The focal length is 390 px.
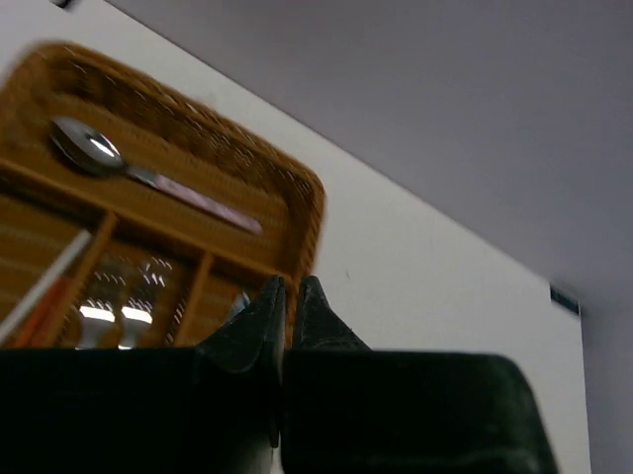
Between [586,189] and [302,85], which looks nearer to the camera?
[302,85]

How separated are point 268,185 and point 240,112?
10.4 centimetres

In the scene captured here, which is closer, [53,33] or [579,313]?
[53,33]

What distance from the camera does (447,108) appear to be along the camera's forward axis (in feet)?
1.447

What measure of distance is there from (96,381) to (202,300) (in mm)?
361

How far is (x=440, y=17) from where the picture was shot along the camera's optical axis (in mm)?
351

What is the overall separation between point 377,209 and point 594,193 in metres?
0.288

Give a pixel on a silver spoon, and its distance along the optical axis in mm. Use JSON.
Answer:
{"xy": [149, 178], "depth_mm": 370}

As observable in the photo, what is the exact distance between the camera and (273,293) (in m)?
0.120

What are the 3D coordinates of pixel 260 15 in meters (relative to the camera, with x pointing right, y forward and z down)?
(-0.049, 0.389, -0.228)

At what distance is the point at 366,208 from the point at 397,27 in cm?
23.4

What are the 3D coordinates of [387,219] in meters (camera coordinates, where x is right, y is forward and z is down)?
(0.111, 0.554, -0.030)

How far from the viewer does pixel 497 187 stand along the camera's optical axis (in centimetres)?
54.4

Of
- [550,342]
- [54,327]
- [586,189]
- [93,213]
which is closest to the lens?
[54,327]

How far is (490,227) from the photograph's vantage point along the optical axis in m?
0.636

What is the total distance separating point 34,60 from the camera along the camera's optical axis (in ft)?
0.991

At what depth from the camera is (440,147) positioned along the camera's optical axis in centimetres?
49.9

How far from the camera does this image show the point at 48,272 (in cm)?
31.5
